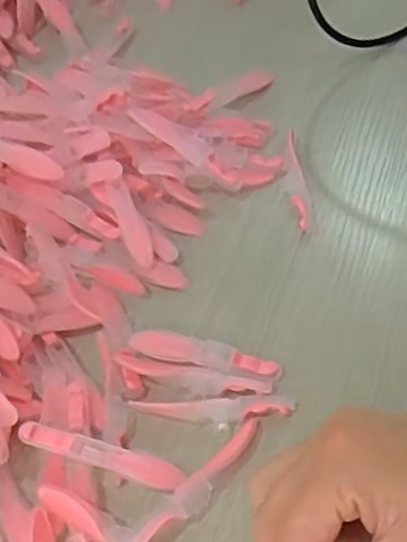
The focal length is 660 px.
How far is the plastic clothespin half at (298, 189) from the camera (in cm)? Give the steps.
Endpoints: (286, 143), (309, 230)
True size ≈ 5.4 cm
Size in the image = √((309 - 286)² + (230 - 143)²) = 90 px
Distance from the camera = focal length × true size / size in the image = 660 × 5.4 / 90 = 39.6 cm
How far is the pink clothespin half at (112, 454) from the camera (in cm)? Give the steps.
Endpoints: (20, 426), (181, 482)
True size ≈ 7.9 cm
Size in the image = √((181 - 20)² + (482 - 426)²) = 170 px
Distance from the camera = focal length × true size / size in the image = 660 × 7.9 / 170 = 30.7 cm
